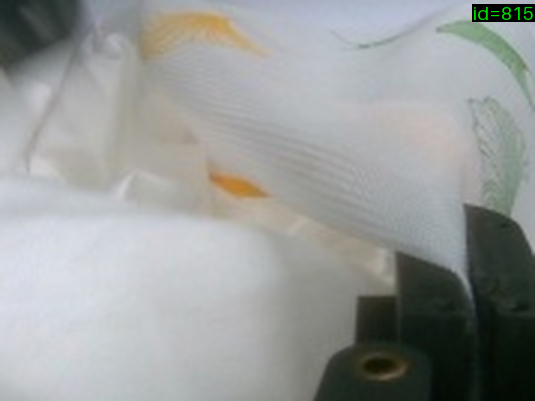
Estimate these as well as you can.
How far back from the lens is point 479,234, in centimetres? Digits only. 9.8
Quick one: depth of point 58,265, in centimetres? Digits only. 17.4
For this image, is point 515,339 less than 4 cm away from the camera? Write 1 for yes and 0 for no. 0
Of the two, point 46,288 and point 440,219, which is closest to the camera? point 440,219
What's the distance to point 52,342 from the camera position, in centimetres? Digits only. 17.0
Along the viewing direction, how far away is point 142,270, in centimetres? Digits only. 17.3
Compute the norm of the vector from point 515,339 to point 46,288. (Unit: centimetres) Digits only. 13.0
